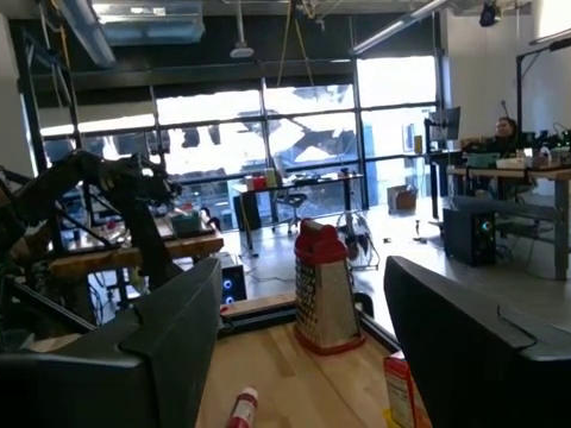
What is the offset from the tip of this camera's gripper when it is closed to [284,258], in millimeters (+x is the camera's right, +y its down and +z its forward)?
(-17, 460, 4077)

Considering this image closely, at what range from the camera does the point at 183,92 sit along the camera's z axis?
182.82 inches

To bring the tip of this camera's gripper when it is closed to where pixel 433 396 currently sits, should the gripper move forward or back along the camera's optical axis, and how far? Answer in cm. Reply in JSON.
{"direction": "back", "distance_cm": 2.7}

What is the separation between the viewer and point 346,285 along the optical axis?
0.744 meters

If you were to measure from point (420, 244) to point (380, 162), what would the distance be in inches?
56.88

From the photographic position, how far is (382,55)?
5032 millimetres

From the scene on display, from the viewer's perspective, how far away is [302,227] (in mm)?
807

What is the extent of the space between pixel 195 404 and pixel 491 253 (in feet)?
12.464

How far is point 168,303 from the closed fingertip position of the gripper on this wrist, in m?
0.045

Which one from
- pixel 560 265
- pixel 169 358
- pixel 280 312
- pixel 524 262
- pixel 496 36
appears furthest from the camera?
pixel 496 36

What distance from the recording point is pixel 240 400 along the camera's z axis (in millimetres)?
572

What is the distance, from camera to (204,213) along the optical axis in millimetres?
2169

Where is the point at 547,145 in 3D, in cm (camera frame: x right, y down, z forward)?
(219.7, -57.4, 327.8)

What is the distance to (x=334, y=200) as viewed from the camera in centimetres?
504.2

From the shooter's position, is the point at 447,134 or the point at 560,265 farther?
the point at 447,134

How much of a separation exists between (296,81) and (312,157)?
97.7 centimetres

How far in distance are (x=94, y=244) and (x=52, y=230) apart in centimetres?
20.9

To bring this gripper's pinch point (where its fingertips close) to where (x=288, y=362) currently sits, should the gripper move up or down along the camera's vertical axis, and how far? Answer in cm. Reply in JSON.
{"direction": "down", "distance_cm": 25.9}

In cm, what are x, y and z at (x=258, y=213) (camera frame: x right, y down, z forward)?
(-32.9, -0.9, 473.5)

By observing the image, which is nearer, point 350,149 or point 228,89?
point 228,89

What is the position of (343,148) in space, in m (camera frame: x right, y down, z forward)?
(0.751, -0.864, 5.093)

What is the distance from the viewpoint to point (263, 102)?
4830 millimetres

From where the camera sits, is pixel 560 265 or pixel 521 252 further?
pixel 521 252

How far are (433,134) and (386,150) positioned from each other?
0.988 meters

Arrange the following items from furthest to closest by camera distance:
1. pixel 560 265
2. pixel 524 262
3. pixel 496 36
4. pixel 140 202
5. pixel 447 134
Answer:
pixel 496 36, pixel 447 134, pixel 524 262, pixel 560 265, pixel 140 202

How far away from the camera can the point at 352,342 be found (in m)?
0.749

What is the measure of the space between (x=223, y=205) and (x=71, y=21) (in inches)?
96.37
